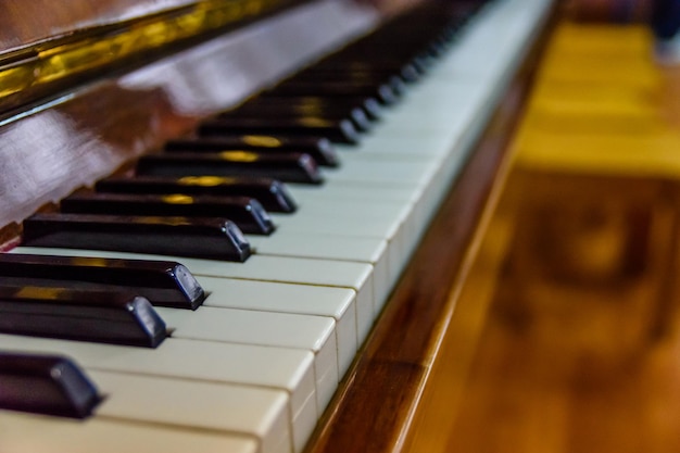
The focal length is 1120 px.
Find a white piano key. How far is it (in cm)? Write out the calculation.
Pixel: (266, 273)
Opposite edges: (12, 250), (370, 286)
Size in pixels = sqrt((370 - 12)**2 + (286 - 250)**2) = 360 px
Physical size ~ 14.1 cm
Depth = focal length * physical size / size in pixels = 1120 * 14.1 / 360 = 43.9 cm
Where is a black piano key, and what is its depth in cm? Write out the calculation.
Pixel: (139, 235)
Opposite edges: (24, 228), (248, 243)
Size in pixels = sqrt((248 - 24)**2 + (243 - 228)**2) = 225 px
Physical size ~ 9.1 cm
Depth = focal length * physical size / size in pixels = 1120 * 9.1 / 225 = 45.3 cm
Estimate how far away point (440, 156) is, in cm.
56.9
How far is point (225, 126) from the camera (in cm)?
59.6
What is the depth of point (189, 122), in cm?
61.5
